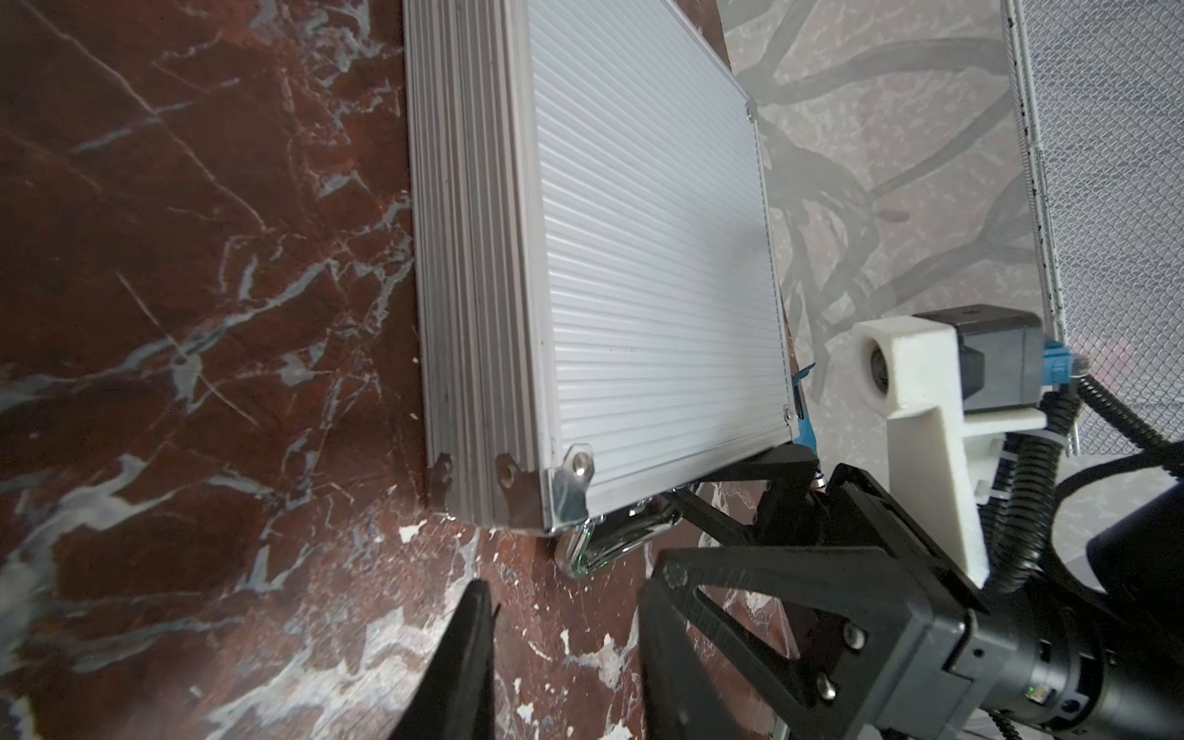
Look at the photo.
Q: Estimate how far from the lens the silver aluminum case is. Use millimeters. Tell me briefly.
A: 133mm from the camera.
